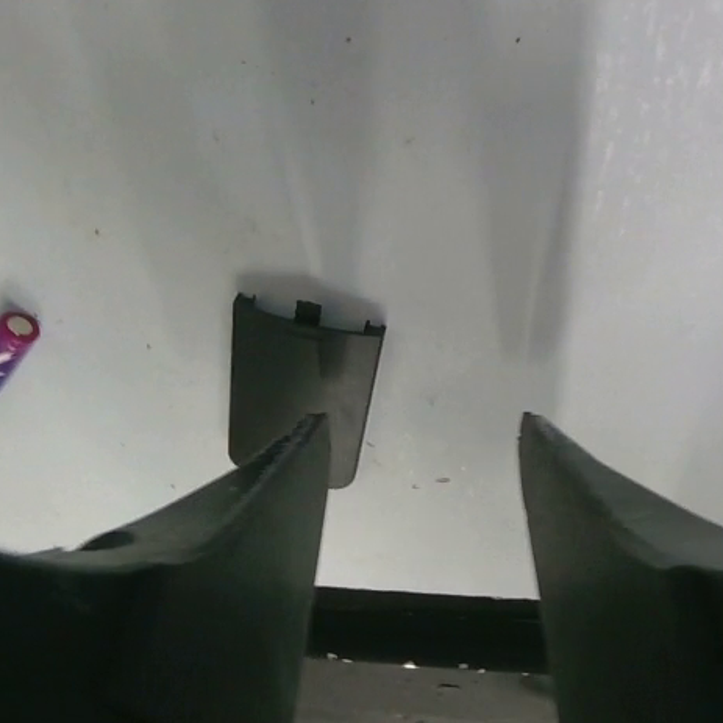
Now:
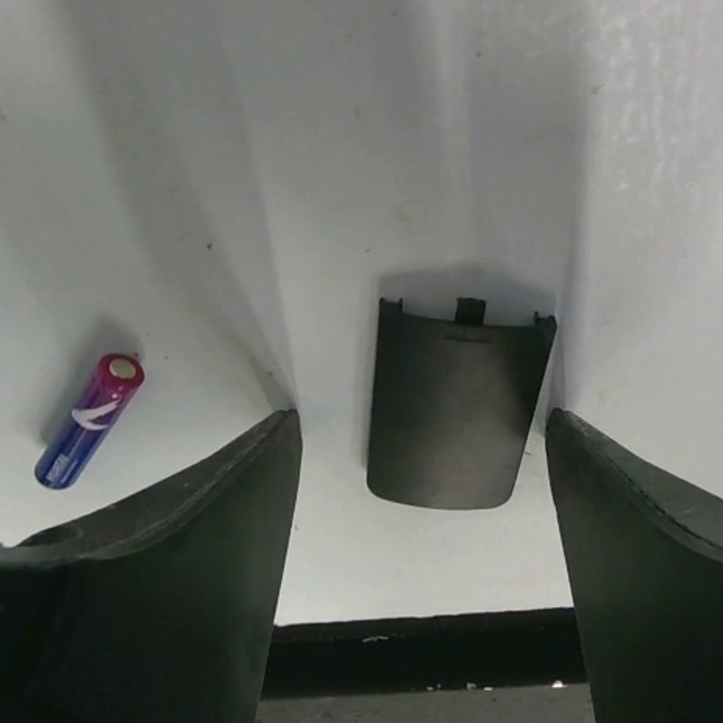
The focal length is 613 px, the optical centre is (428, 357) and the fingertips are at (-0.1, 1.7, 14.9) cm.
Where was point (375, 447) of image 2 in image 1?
[235, 421]
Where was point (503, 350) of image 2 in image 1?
[340, 350]
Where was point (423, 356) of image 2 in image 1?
[274, 348]
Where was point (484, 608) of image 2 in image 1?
[341, 583]
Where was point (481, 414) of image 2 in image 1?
[326, 405]
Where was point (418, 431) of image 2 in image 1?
[272, 413]
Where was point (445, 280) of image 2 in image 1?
[288, 284]
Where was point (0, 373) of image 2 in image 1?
out of view
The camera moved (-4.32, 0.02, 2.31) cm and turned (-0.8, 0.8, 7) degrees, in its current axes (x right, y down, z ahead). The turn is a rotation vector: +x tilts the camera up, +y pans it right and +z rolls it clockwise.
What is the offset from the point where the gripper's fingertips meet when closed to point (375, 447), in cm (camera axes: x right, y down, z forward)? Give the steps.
In image 1: (235, 421)
Lens distortion: small
Corrected for the turn = (235, 421) rotated by (0.8, -0.8, -7) degrees = (235, 436)
Parallax in x = 235 − 375 = -140 px
Pixels from centre = 235 − 428 = -193 px
Depth = (focal length × move right − pixels from centre × move ahead) / parallax = (613 × (-4.32) − (-193) × 2.31) / (-140) = (-2648.16 − (-445.83)) / (-140) = -2202.33 / (-140) = 15.7 cm
Right of the camera = (x − centre x) × depth / focal length = (375 − 428) × 15.7 / 613 = -1.4 cm
Down from the camera = (y − centre y) × depth / focal length = (447 − 357) × 15.7 / 613 = 2.3 cm
From the fingertips = (right, down, depth) − fingertips = (-1.4, 2.3, 15.7) − (-0.1, 1.7, 14.9) = (-1.3, 0.6, 0.8) cm
Would the fingertips close on that exact spot? yes
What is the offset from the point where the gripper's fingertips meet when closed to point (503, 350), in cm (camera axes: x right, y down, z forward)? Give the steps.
In image 1: (340, 350)
Lens distortion: small
Corrected for the turn = (340, 350) rotated by (0.8, -0.8, -7) degrees = (331, 353)
Parallax in x = 331 − 503 = -172 px
Pixels from centre = 331 − 428 = -97 px
Depth = (focal length × move right − pixels from centre × move ahead) / parallax = (613 × (-4.32) − (-97) × 2.31) / (-172) = (-2648.16 − (-224.07)) / (-172) = -2424.09 / (-172) = 14.1 cm
Right of the camera = (x − centre x) × depth / focal length = (503 − 428) × 14.1 / 613 = 1.7 cm
Down from the camera = (y − centre y) × depth / focal length = (350 − 357) × 14.1 / 613 = -0.2 cm
From the fingertips = (right, down, depth) − fingertips = (1.7, -0.2, 14.1) − (-0.1, 1.7, 14.9) = (1.8, -1.9, -0.8) cm
Would the fingertips close on that exact spot? maybe
